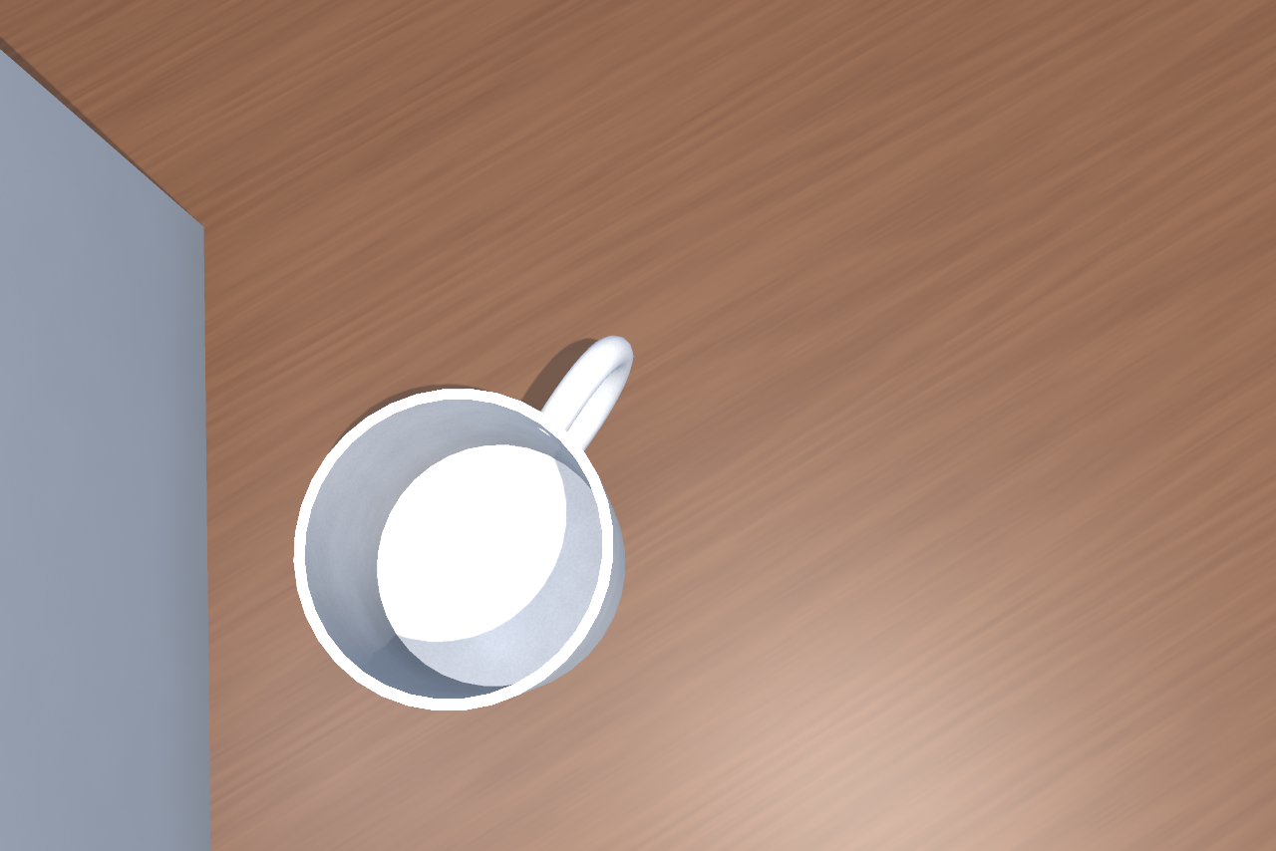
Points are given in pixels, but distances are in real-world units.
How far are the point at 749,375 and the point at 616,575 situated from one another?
0.098m

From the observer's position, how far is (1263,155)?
0.397 metres

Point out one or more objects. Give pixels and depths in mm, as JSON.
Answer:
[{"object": "mug", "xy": [466, 541], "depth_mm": 376}]

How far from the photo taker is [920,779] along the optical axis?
36.1 centimetres

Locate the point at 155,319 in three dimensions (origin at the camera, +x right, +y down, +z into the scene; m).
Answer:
(-0.156, -0.034, 0.357)

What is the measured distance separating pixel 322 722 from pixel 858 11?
1.047 ft

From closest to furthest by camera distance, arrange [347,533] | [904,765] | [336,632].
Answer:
[336,632]
[347,533]
[904,765]

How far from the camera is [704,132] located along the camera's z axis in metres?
0.405

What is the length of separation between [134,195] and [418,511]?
0.445 ft

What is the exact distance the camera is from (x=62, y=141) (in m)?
0.308

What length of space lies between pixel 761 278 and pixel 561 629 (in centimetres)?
14.1

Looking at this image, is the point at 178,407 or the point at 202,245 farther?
the point at 202,245

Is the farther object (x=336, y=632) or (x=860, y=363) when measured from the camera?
(x=860, y=363)

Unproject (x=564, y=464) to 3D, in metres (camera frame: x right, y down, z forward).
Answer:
(-0.025, 0.014, 0.380)

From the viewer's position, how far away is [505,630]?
0.370 m

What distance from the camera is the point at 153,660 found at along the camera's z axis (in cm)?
33.5

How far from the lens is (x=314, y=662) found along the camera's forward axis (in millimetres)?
374

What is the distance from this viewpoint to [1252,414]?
380mm
